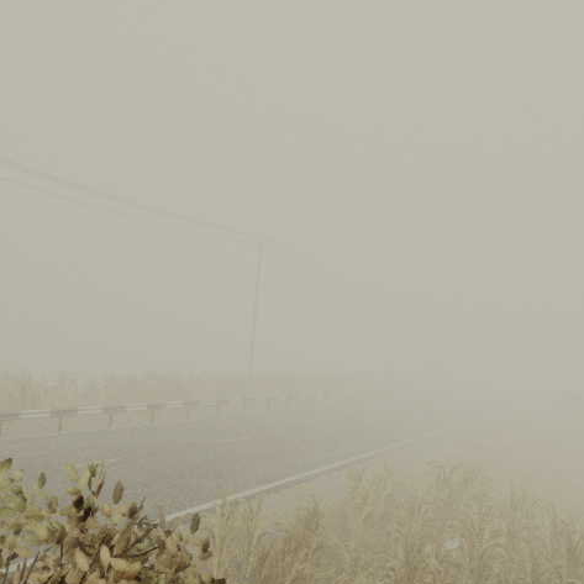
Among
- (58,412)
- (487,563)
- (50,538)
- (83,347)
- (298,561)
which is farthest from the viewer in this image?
(83,347)

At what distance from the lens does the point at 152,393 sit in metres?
20.1

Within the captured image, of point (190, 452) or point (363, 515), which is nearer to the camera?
point (363, 515)

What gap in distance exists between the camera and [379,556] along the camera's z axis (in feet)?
22.2

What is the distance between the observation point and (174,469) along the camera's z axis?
11.2m

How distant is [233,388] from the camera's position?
2566 centimetres

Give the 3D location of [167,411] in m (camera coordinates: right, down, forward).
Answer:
(-6.47, 6.27, 19.34)

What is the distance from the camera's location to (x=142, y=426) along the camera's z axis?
15.5m

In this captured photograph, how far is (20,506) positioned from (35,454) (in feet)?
33.4

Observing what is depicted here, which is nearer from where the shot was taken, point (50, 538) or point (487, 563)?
point (50, 538)

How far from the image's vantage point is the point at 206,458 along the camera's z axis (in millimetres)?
12562

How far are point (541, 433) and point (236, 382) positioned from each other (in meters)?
20.3

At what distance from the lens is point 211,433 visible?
51.1ft

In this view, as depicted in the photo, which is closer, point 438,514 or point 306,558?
point 306,558

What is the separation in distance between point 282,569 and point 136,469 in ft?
20.6

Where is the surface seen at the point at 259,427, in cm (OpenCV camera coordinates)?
(-154, 643, 1780)

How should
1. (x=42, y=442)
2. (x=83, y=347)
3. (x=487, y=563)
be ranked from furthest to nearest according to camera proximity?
(x=83, y=347)
(x=42, y=442)
(x=487, y=563)

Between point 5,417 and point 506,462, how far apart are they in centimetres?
1996

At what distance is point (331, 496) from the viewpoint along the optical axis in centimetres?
1168

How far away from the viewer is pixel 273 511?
32.3 feet
